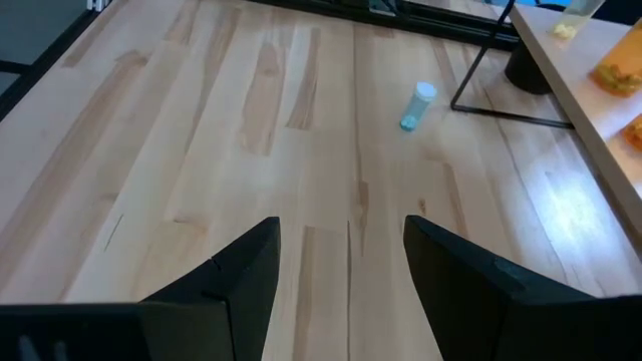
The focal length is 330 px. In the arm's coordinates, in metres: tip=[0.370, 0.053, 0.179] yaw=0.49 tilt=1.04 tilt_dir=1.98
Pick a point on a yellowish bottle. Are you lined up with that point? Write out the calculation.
Yellowish bottle: at (616, 74)
Going straight down, the gripper lands at: (298, 351)
Gap right in the image ≈ 0.246 m
Gap up in the image ≈ 0.185 m
Image right, in the arm's axes = (cos(yaw), sin(yaw)) = (cos(0.49), sin(0.49)) = (0.882, 0.471)
Image up, in the arm's axes = (-sin(yaw), cos(yaw)) = (-0.471, 0.882)
Move = gap right × image right + gap up × image up = 0.246 × (0.882, 0.471) + 0.185 × (-0.471, 0.882) = (0.130, 0.279) m
Goal = tip + move = (0.370, 0.053) + (0.130, 0.279) = (0.500, 0.332) m
Distance to move = √(0.130² + 0.279²) = 0.308 m
Lined up (within 0.02 m)? 0.308 ≥ 0.02, so no
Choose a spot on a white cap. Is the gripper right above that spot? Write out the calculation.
White cap: at (424, 91)
Going straight down, the gripper lands at: (298, 351)
Gap right in the image ≈ 0.130 m
Gap up in the image ≈ 0.264 m
Image right, in the arm's axes = (cos(yaw), sin(yaw)) = (cos(0.49), sin(0.49)) = (0.882, 0.471)
Image up, in the arm's axes = (-sin(yaw), cos(yaw)) = (-0.471, 0.882)
Move = gap right × image right + gap up × image up = 0.130 × (0.882, 0.471) + 0.264 × (-0.471, 0.882) = (-0.010, 0.294) m
Goal = tip + move = (0.370, 0.053) + (-0.010, 0.294) = (0.360, 0.347) m
Distance to move = √((-0.010)² + 0.294²) = 0.294 m
Lined up (within 0.02 m)? 0.294 ≥ 0.02, so no
